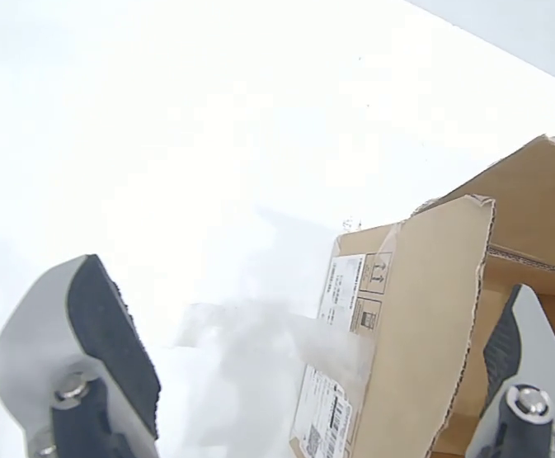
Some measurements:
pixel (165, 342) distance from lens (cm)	40.0
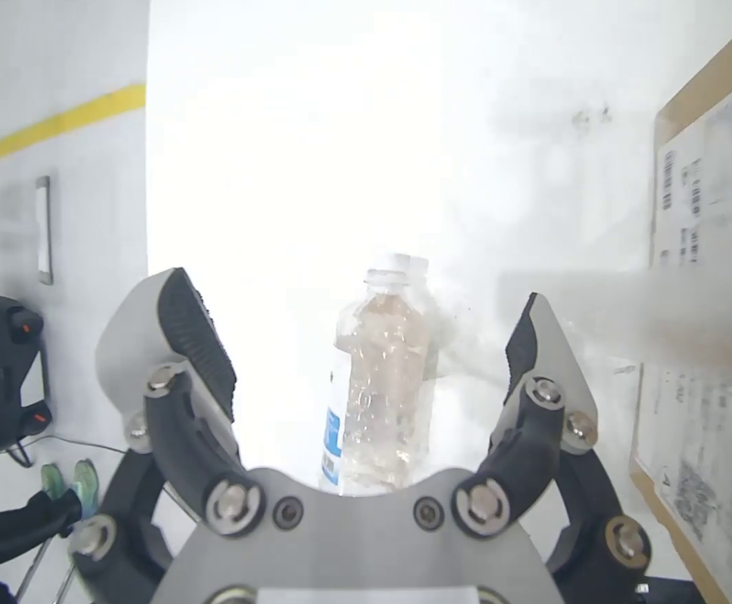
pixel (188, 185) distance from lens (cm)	31.9
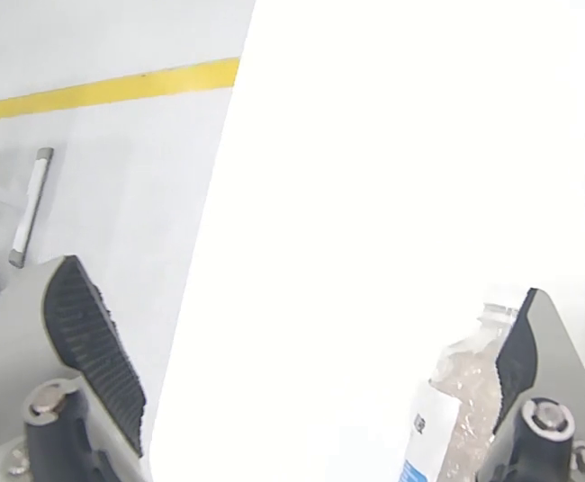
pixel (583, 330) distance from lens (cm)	24.3
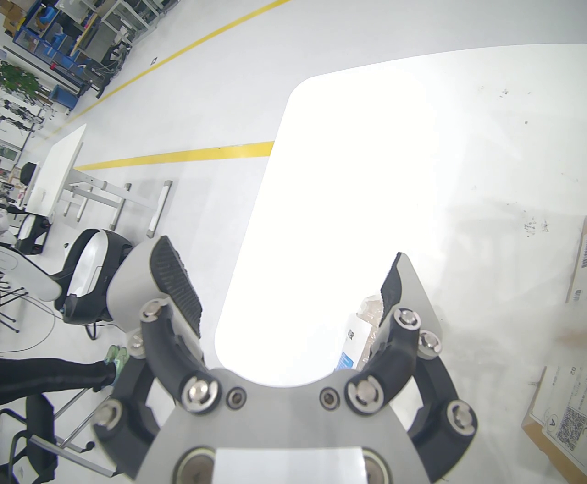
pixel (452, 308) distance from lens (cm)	24.9
